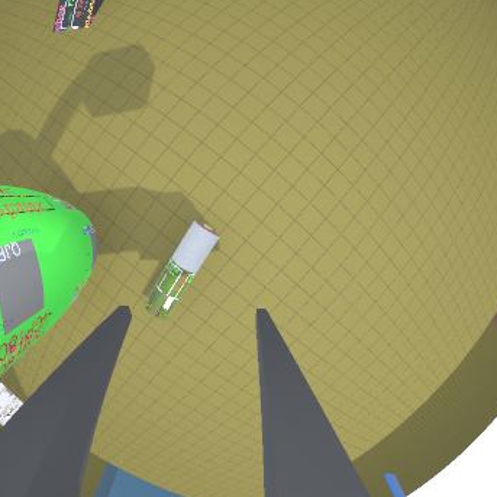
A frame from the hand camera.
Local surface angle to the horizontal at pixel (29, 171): 0°
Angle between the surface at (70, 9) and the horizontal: 25°
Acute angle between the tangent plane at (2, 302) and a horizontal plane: 90°
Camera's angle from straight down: 11°
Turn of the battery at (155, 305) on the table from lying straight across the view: 55°
